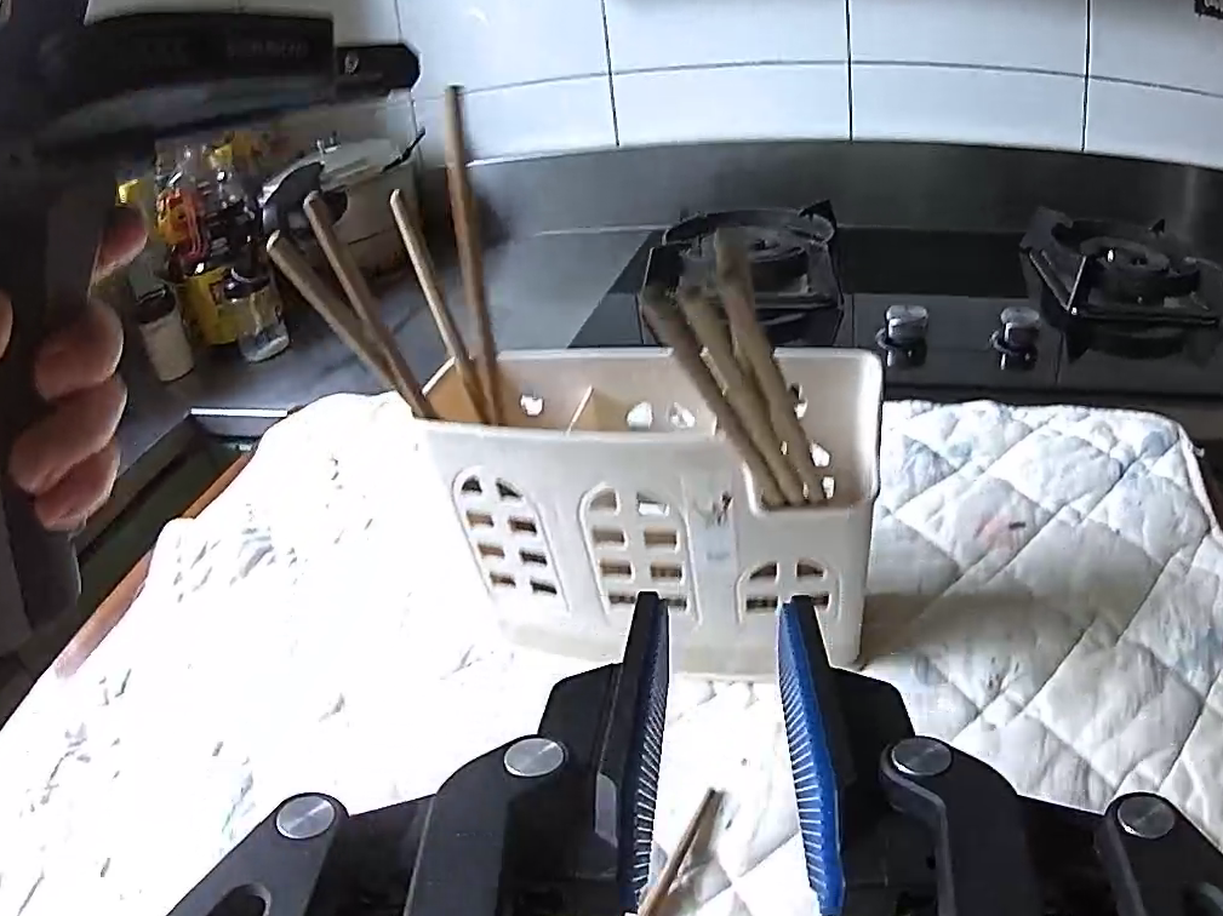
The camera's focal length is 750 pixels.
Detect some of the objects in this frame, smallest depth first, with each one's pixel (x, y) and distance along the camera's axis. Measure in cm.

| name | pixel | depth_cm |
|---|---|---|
| wooden chopstick | [735, 288] | 19.0 |
| wooden chopstick | [699, 311] | 19.3 |
| wooden chopstick | [676, 335] | 19.7 |
| wooden chopstick | [283, 255] | 24.4 |
| wooden chopstick | [364, 303] | 27.3 |
| white plastic basket | [616, 482] | 28.9 |
| glass jar | [253, 305] | 76.9 |

